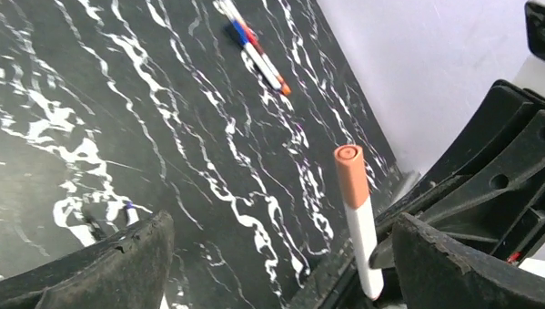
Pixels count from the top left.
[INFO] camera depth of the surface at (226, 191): 0.415 m
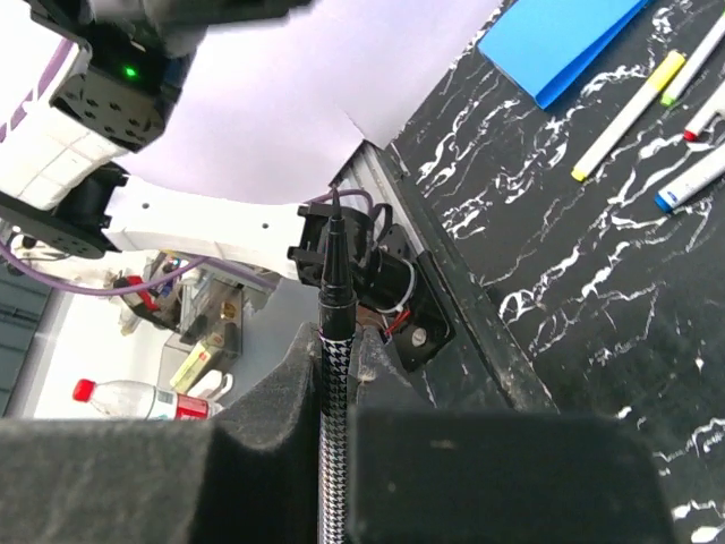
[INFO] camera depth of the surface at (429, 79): 0.706 m
